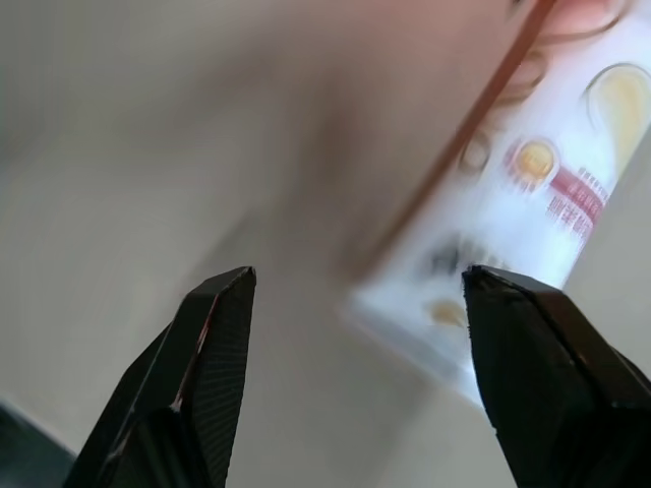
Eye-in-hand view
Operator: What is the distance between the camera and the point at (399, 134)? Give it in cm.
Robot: About 13cm
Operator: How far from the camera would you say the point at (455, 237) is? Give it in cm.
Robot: About 12cm
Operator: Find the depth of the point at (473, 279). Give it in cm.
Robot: About 10cm
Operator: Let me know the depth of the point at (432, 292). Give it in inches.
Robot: About 5in
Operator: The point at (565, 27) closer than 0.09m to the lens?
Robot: No
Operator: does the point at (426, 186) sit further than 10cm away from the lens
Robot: Yes
